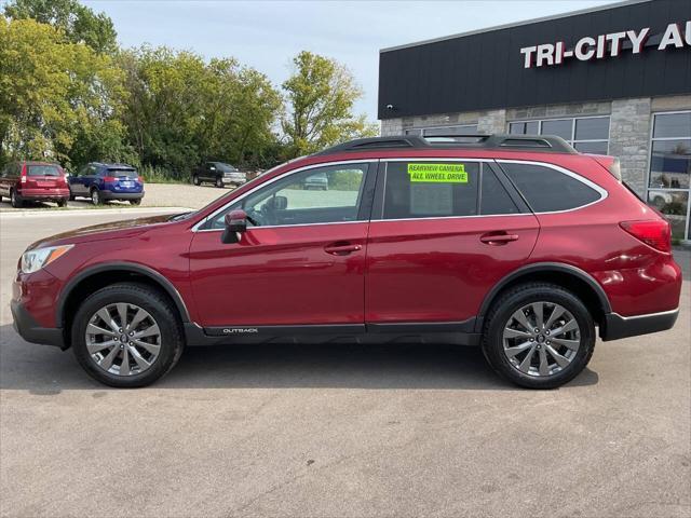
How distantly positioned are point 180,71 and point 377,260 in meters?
49.3

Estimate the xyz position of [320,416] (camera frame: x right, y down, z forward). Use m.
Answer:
(-0.17, 1.04, 3.95)

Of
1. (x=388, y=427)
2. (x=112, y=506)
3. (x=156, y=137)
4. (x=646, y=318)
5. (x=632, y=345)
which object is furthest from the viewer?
(x=156, y=137)

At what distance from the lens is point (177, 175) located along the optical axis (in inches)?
1959

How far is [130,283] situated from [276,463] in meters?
1.93

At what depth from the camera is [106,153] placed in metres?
38.8

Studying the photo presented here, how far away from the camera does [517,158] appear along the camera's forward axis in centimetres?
453

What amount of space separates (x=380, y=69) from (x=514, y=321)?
18.4 m

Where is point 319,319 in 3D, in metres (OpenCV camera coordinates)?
(-0.19, 0.45, 4.40)

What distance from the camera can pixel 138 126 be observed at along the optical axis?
4997cm

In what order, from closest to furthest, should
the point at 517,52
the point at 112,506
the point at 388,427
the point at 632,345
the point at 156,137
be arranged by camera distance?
the point at 112,506, the point at 388,427, the point at 632,345, the point at 517,52, the point at 156,137

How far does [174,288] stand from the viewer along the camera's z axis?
14.2ft

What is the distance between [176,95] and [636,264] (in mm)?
50601

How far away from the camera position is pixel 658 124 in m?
15.0

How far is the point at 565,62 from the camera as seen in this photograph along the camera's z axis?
53.6 feet

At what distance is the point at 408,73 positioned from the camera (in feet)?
66.5

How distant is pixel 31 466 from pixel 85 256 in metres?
1.61

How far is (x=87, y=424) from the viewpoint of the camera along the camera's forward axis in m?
3.82

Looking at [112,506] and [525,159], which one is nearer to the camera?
[112,506]

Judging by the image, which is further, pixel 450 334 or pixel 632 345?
pixel 632 345

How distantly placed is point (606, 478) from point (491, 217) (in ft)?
6.39

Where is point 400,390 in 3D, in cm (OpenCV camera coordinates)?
(40, 97, 442)

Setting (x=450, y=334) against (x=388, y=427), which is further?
(x=450, y=334)
